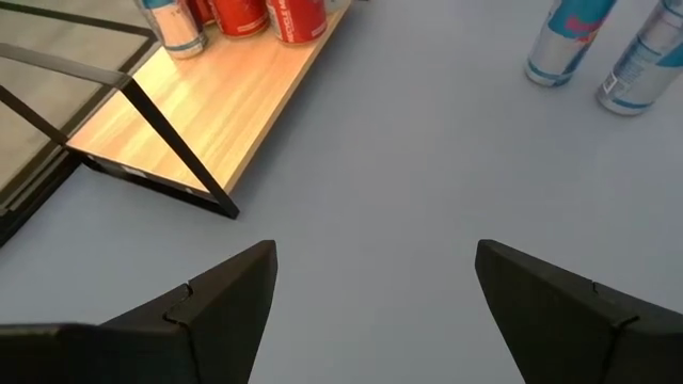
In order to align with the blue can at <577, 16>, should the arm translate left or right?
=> Measured against the claw, the blue can at <577, 16> lies right.
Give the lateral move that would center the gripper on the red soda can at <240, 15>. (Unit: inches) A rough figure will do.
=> Compared with the fingertips, the red soda can at <240, 15> sits off to the side by 5 in left.
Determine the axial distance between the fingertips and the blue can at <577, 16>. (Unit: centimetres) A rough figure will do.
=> The blue can at <577, 16> lies ahead of the gripper tips, along the gripper axis, by 27 cm.
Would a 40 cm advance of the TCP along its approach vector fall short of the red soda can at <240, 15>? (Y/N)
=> N
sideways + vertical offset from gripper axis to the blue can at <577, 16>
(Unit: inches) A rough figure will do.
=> To line the gripper up with the blue can at <577, 16> in its own frame, it should move 8 in right and 4 in up.
